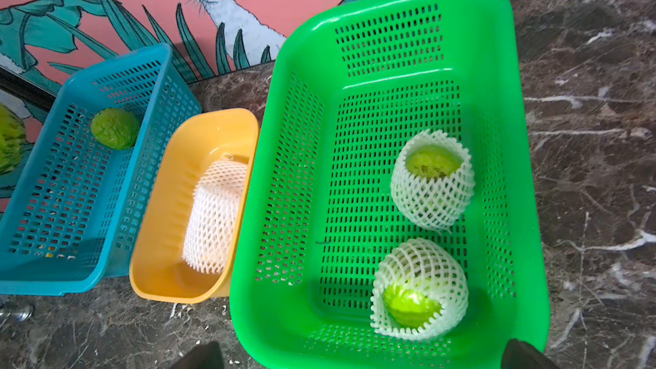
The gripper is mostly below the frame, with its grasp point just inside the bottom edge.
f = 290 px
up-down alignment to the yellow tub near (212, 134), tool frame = Down 0.037 metres.
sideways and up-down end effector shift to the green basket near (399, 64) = Right 0.056 metres and up 0.059 metres.
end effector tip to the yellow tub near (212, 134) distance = 0.447 metres.
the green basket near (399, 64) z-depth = 0.399 metres.
